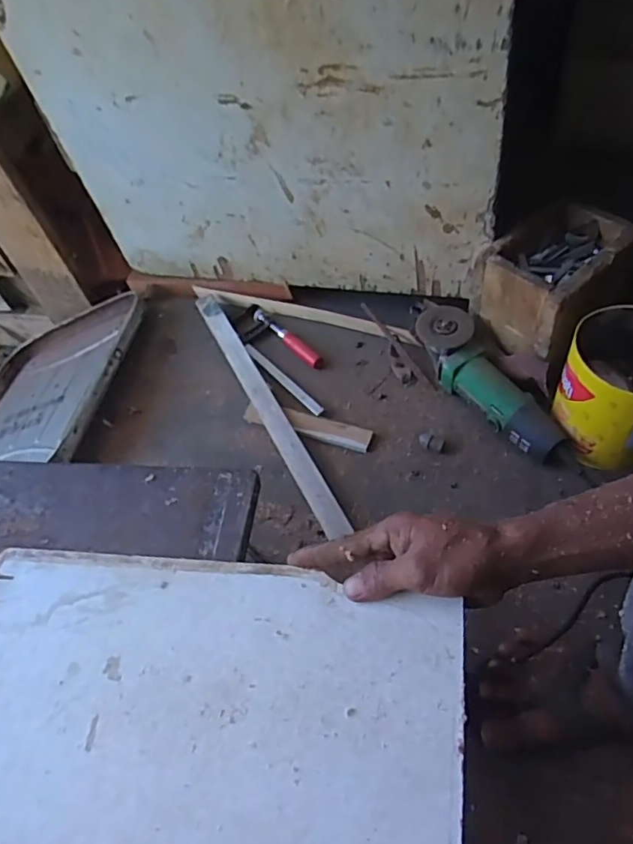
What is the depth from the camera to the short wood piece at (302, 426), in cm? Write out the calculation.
Edge pixels: (245, 408), (371, 443)
Real span across the view ≈ 18.7 cm
Span in the image = √((371 − 245)² + (443 − 408)²) = 131 px
Focal length ≈ 580 px
Depth = focal length × real span ÷ span in the image = 580 × 18.7 ÷ 131 = 82.8 cm
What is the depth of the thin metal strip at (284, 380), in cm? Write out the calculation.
Edge pixels: (245, 345), (322, 414)
Real span across the view ≈ 15.7 cm
Span in the image = √((322 − 245)² + (414 − 345)²) = 103 px
Depth = focal length × real span ÷ span in the image = 580 × 15.7 ÷ 103 = 88.4 cm
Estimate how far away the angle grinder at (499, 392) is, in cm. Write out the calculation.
Edge pixels: (422, 308), (546, 463)
Real span across the view ≈ 27.9 cm
Span in the image = √((546 − 422)² + (463 − 308)²) = 198 px
Depth = focal length × real span ÷ span in the image = 580 × 27.9 ÷ 198 = 81.7 cm
